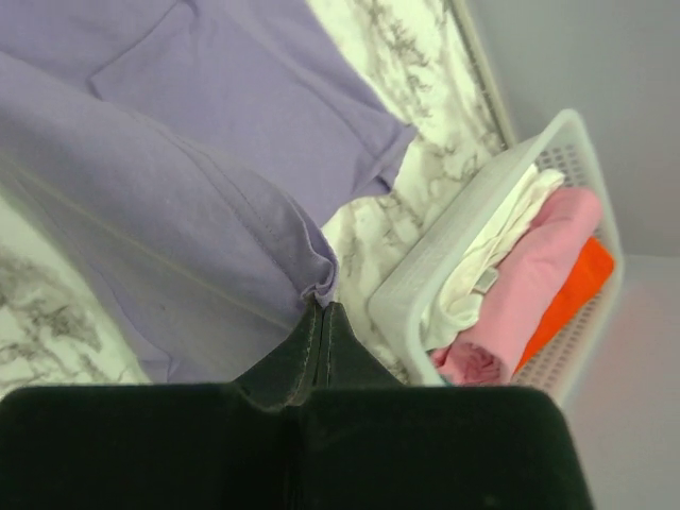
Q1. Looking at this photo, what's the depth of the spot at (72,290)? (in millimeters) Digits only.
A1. 278

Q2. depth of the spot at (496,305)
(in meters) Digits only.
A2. 0.409

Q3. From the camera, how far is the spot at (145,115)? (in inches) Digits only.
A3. 11.8

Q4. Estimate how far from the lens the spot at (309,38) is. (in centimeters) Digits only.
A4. 37.3

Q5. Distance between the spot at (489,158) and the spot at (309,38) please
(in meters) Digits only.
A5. 0.286

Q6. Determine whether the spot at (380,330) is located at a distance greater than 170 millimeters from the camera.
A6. Yes

